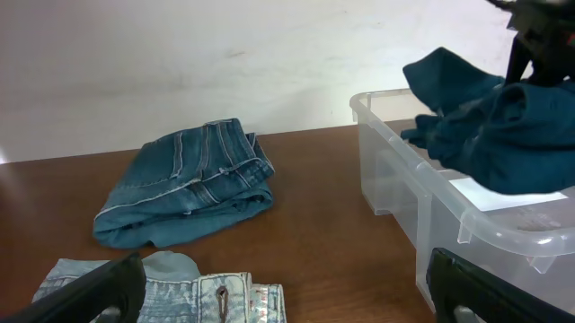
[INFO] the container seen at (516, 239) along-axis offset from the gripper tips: 5.2 cm
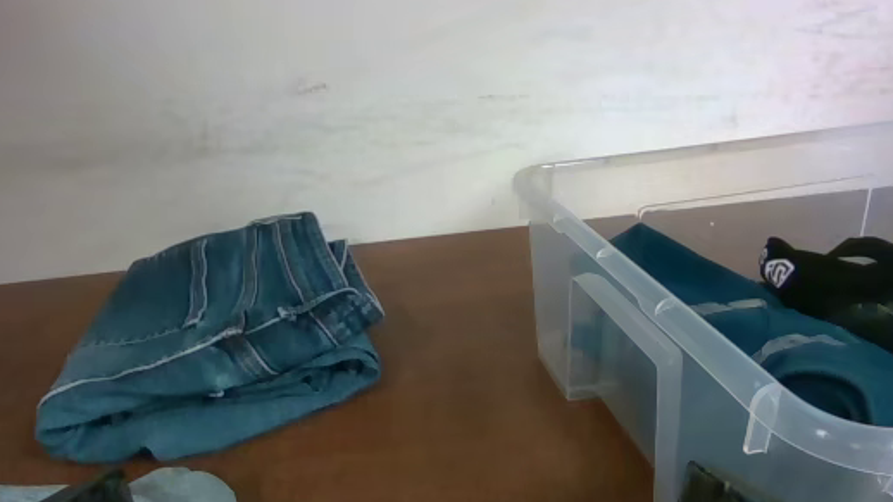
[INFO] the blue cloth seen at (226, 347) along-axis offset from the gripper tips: 24.7 cm
